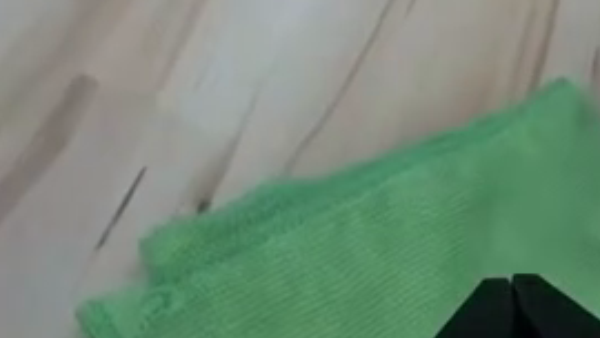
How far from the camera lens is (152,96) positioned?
24.2 centimetres

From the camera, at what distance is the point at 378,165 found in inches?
9.99

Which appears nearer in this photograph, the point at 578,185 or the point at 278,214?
the point at 278,214

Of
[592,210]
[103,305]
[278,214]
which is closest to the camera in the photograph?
[103,305]

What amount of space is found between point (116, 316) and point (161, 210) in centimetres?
3.4

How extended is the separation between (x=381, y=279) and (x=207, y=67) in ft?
0.300

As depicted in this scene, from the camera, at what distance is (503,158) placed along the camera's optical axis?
0.889ft

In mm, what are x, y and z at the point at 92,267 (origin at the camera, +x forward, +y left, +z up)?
(213, 56, -28)

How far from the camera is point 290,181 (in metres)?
0.242

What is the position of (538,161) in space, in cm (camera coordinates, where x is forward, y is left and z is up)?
(27.6, -9.5, 0.3)

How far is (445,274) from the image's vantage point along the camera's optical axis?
9.50 inches

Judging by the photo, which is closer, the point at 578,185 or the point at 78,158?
the point at 78,158

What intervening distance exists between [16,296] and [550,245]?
175 mm

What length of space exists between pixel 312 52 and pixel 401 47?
0.124ft

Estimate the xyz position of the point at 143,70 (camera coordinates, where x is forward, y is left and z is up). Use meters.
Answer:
(0.246, 0.049, 0.032)

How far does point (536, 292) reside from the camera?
93 millimetres

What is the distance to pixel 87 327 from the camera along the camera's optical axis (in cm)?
20.5

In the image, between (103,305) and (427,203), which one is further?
(427,203)

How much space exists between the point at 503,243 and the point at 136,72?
137 mm

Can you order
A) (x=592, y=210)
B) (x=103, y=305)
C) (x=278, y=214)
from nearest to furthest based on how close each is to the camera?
(x=103, y=305) → (x=278, y=214) → (x=592, y=210)

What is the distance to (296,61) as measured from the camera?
264 millimetres

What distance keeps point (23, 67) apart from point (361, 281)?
4.75 inches

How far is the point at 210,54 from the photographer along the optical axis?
25.5 centimetres
